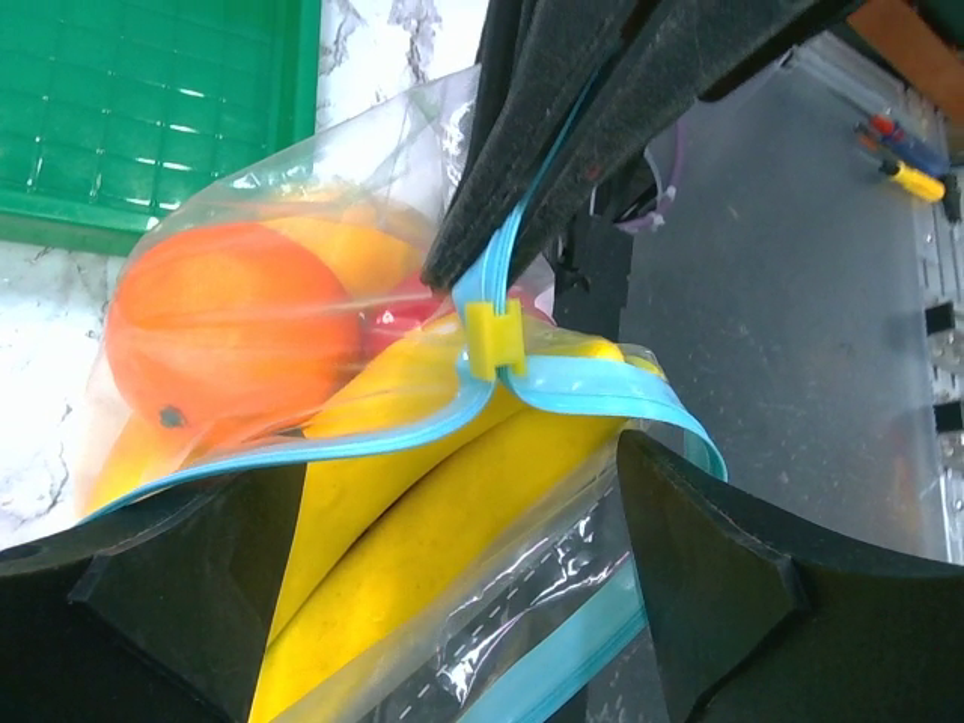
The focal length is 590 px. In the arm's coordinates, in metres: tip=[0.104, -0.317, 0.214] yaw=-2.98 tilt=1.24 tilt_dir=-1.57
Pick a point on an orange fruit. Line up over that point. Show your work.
Orange fruit: pixel (186, 315)
Where the gripper would land: (460, 443)
Gap right in the image ≈ -0.069 m
Gap up in the image ≈ 0.035 m
Image right, in the arm's axes = (cos(yaw), sin(yaw)) = (cos(-2.98), sin(-2.98)) = (-0.987, -0.161)
Image up, in the arm's axes = (-sin(yaw), cos(yaw)) = (0.161, -0.987)
Move = gap right × image right + gap up × image up = -0.069 × (-0.987, -0.161) + 0.035 × (0.161, -0.987) = (0.074, -0.023) m
Target = tip + move = (0.104, -0.317) + (0.074, -0.023) = (0.178, -0.340) m
Distance to move = √(0.074² + (-0.023)²) = 0.077 m
Already lined up (within 0.02 m)? 0.077 ≥ 0.02, so no
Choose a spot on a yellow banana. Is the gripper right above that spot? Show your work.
Yellow banana: pixel (410, 556)
Where the gripper would land: (460, 443)
Gap right in the image ≈ -0.011 m
Gap up in the image ≈ -0.028 m
Image right, in the arm's axes = (cos(yaw), sin(yaw)) = (cos(-2.98), sin(-2.98)) = (-0.987, -0.161)
Image up, in the arm's axes = (-sin(yaw), cos(yaw)) = (0.161, -0.987)
Move = gap right × image right + gap up × image up = -0.011 × (-0.987, -0.161) + (-0.028) × (0.161, -0.987) = (0.006, 0.029) m
Target = tip + move = (0.104, -0.317) + (0.006, 0.029) = (0.110, -0.288) m
Distance to move = √(0.006² + 0.029²) = 0.030 m
Lined up (within 0.02 m)? 0.030 ≥ 0.02, so no
